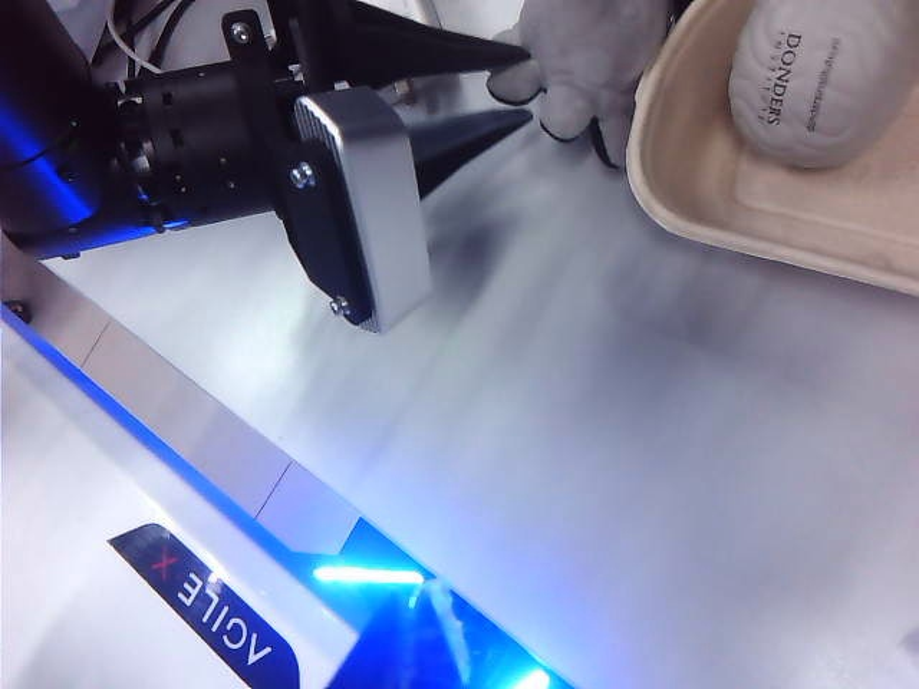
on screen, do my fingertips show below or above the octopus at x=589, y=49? Below.
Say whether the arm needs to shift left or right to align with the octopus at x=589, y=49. Right.
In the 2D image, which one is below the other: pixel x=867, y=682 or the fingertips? Pixel x=867, y=682.
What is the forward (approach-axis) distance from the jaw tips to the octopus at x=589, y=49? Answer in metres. Roughly 0.210 m.
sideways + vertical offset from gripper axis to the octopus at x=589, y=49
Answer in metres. 0.051 m right, then 0.046 m up.
